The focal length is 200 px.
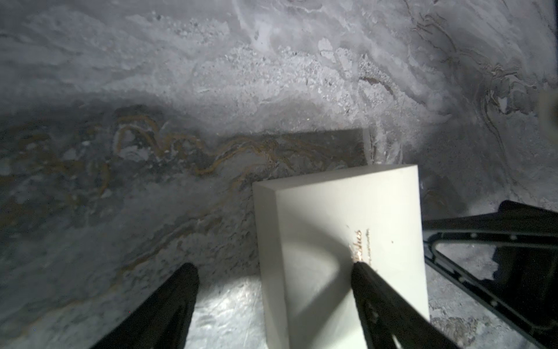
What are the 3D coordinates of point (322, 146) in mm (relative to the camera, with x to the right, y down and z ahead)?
(32, -12, 131)

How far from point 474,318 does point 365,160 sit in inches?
8.35

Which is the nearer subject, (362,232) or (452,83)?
(362,232)

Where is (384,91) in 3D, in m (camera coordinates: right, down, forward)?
(0.086, -0.055, 0.154)

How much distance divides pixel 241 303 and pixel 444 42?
269mm

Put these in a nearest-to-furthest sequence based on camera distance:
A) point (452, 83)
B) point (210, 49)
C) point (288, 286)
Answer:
point (288, 286) → point (210, 49) → point (452, 83)

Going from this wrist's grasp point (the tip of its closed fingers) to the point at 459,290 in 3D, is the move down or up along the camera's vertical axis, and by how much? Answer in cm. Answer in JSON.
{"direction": "down", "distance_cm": 6.5}

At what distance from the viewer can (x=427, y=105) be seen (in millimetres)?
175

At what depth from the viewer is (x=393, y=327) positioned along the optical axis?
0.212ft

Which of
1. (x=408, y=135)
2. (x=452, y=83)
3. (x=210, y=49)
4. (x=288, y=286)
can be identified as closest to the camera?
(x=288, y=286)

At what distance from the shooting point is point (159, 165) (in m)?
0.09

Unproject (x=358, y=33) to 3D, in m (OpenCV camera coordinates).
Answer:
(0.062, -0.091, 0.145)

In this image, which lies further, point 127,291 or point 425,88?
point 425,88

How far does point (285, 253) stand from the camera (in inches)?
3.19

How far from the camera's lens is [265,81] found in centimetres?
11.6

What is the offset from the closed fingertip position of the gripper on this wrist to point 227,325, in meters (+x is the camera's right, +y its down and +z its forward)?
(-0.026, 0.031, 0.011)

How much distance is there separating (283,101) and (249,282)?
10.1cm

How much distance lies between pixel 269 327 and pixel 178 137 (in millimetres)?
105

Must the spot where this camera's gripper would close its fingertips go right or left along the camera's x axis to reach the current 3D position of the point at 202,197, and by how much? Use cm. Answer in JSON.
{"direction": "left", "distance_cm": 3.8}

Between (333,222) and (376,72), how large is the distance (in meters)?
0.12

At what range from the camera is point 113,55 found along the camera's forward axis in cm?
8.8

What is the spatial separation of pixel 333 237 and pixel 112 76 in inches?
4.74

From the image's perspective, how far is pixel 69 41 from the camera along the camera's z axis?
0.269 ft

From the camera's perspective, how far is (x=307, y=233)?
84 millimetres

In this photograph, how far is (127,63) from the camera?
0.09 meters

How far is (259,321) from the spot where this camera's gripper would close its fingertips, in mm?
40

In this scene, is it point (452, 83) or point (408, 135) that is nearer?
point (408, 135)
